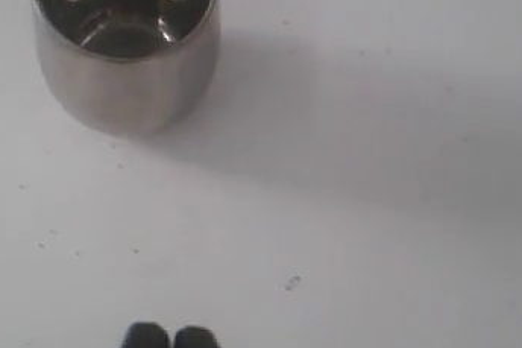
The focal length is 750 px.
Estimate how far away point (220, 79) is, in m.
0.352
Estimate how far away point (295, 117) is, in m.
0.346
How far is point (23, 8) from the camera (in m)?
0.365
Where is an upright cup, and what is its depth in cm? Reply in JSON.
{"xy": [125, 15], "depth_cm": 34.5}
